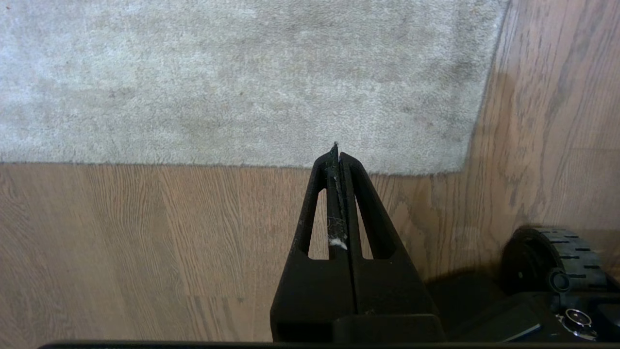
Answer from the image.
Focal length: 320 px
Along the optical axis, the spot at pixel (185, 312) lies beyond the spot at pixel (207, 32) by 21.9 cm.
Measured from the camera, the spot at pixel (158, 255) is 57.9 cm away.
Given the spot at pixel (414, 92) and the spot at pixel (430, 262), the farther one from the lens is the spot at pixel (430, 262).
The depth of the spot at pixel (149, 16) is 40.9 cm.
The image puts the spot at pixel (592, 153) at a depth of 46.4 cm.
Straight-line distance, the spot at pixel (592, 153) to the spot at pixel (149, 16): 65.4 cm.
